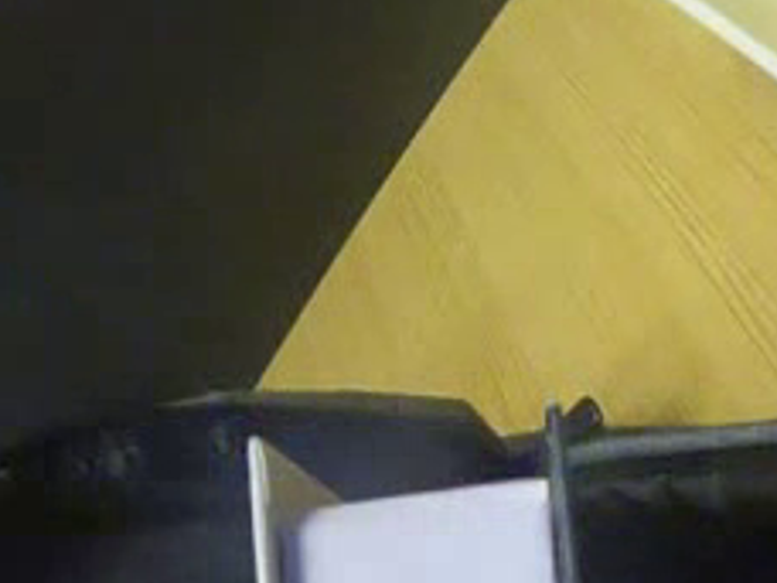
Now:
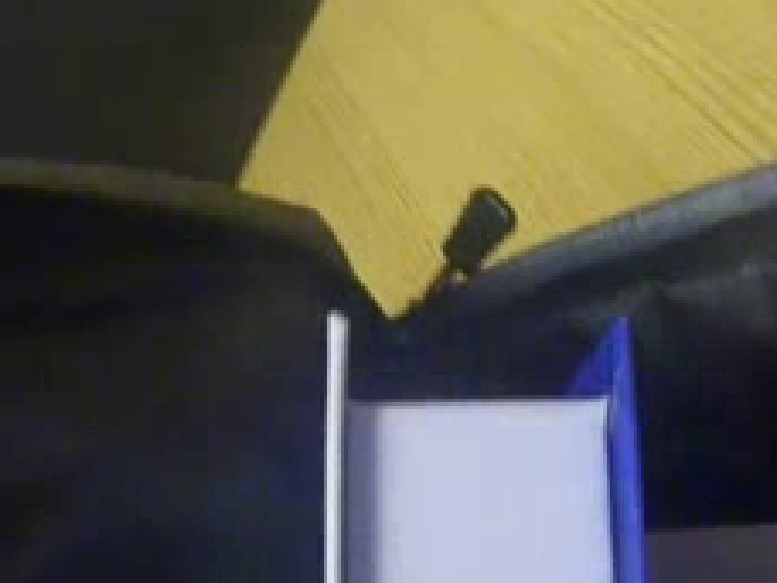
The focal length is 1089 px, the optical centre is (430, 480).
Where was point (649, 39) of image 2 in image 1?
[689, 227]
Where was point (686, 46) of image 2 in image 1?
[713, 239]
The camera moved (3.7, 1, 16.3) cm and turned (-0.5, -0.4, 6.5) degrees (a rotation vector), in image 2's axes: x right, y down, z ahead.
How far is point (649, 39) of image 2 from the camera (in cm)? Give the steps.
Match in image 1: (689, 227)
Lens distortion: too large to triangulate
Depth ≈ 31.9 cm
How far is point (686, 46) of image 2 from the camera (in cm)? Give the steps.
Match in image 1: (713, 239)
Lens distortion: too large to triangulate
Depth ≈ 30.5 cm
